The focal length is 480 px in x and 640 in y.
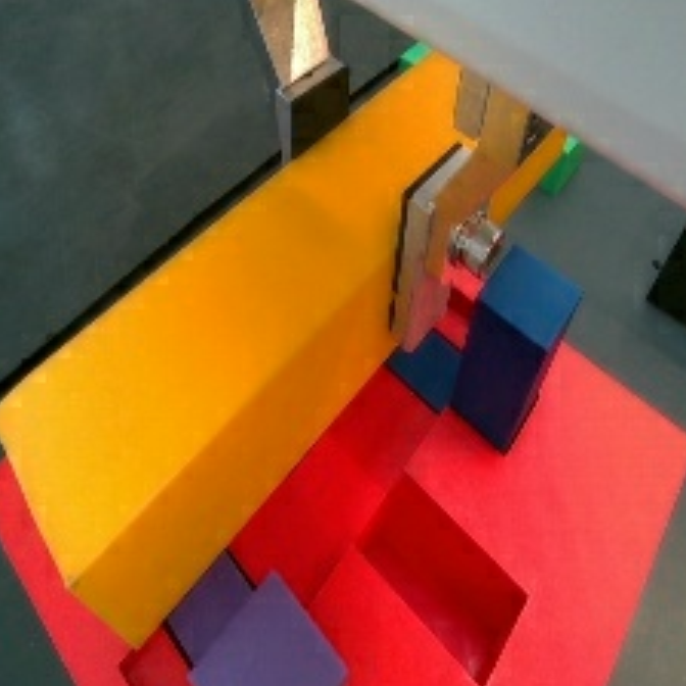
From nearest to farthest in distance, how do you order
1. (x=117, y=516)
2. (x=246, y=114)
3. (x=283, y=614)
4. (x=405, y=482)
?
(x=117, y=516) → (x=283, y=614) → (x=405, y=482) → (x=246, y=114)

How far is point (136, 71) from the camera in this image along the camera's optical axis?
33.4cm

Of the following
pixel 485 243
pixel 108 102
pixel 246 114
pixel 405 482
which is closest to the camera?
pixel 485 243

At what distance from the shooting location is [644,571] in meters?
0.191

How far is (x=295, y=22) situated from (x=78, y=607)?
17.5cm

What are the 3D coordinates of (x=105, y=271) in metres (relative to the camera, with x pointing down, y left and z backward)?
(-0.037, 0.162, -0.322)

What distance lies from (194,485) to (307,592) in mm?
116

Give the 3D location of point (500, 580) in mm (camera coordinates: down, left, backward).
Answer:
(73, -65, -195)

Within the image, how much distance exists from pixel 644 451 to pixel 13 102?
0.379m

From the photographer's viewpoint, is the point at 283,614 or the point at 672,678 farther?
the point at 672,678

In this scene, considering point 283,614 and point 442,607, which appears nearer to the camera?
point 283,614

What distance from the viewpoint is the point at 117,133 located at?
0.327 m

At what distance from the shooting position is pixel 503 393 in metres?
0.196

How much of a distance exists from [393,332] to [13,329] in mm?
272

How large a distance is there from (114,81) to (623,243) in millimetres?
376

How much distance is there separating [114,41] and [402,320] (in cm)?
30.5

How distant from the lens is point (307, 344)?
0.344 ft

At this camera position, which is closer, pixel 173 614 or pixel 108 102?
pixel 173 614

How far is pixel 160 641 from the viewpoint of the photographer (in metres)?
0.184

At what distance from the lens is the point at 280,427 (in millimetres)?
111

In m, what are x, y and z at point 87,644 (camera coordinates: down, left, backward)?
(0.085, 0.096, -0.173)

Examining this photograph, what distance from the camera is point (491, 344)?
190 millimetres

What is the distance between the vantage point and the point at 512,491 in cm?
20.7
